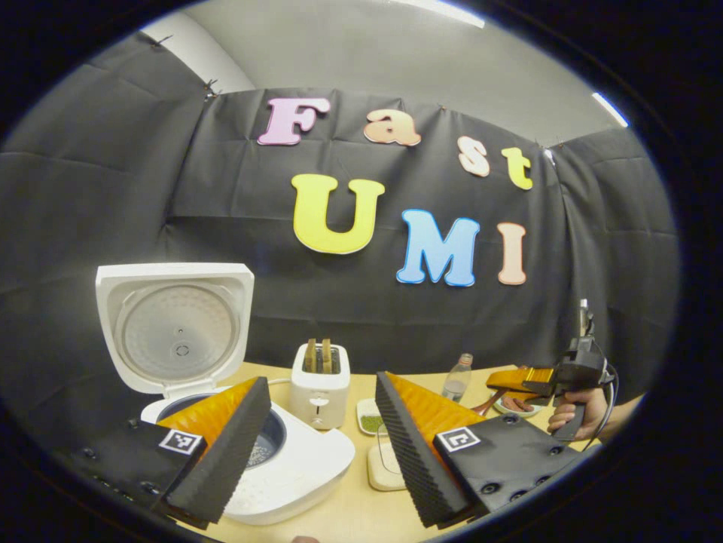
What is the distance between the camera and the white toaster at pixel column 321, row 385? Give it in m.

Roughly 0.457 m

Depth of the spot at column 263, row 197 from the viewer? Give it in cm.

Roughly 83.0 cm

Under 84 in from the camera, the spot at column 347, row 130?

Yes

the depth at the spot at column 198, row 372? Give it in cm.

Roughly 32.9 cm

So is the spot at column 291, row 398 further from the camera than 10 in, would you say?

Yes

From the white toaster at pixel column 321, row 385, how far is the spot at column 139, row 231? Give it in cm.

Roughly 86.7 cm

